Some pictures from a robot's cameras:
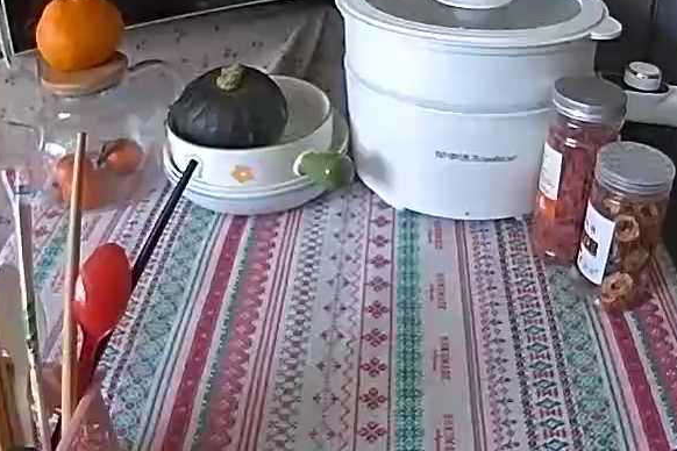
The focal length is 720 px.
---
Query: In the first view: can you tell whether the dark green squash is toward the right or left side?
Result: Left.
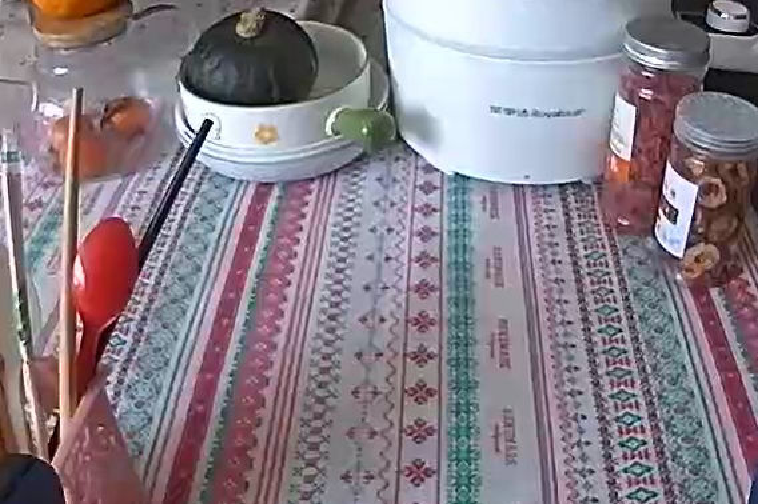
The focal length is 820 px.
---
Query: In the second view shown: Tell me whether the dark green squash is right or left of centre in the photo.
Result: Left.
